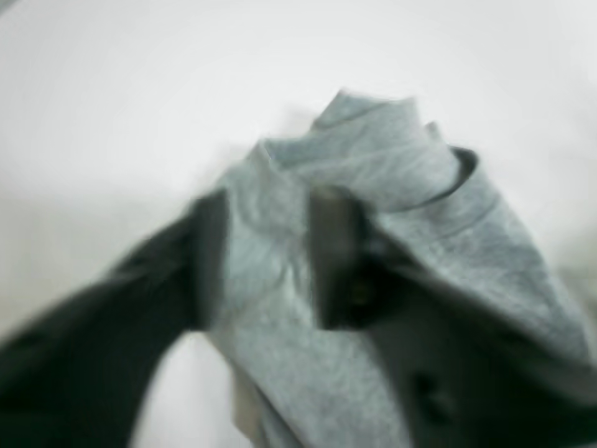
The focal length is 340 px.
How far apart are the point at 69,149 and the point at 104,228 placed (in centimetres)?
8.0

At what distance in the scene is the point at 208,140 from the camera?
264 mm

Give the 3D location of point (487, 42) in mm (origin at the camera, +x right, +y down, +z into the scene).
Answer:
(151, -145, 280)

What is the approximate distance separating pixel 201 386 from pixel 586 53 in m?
0.382

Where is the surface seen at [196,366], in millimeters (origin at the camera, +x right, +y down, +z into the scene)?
(-69, 97, 224)

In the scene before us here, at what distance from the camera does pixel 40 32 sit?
304 mm

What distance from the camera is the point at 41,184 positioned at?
264 millimetres

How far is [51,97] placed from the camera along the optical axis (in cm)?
28.4

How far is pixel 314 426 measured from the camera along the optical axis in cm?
20.6

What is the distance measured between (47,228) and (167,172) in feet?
0.351

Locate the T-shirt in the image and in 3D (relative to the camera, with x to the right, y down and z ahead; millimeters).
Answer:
[400, 161], at (69, -43, 238)

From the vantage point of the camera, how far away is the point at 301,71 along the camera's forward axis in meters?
0.274

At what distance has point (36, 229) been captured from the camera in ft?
0.838

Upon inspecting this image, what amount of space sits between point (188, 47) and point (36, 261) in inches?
8.47

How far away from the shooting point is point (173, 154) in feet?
0.862
